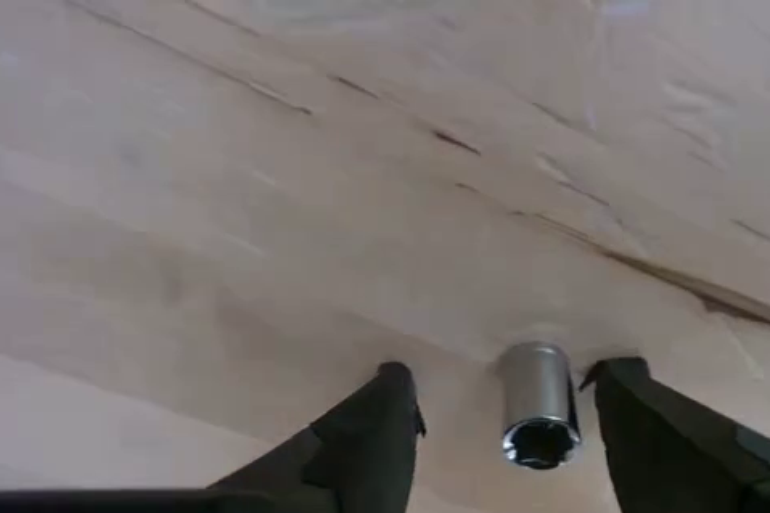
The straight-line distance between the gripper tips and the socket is 0.8 inches.
